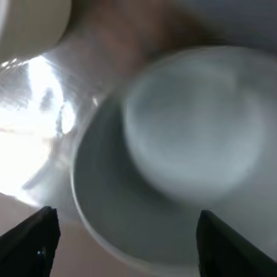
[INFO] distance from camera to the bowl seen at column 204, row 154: 17.6cm.
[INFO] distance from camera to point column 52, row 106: 15.7cm.
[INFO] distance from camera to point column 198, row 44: 14.7cm.
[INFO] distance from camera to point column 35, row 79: 15.0cm.
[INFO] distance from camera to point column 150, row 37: 14.4cm.
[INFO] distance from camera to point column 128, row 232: 14.9cm.
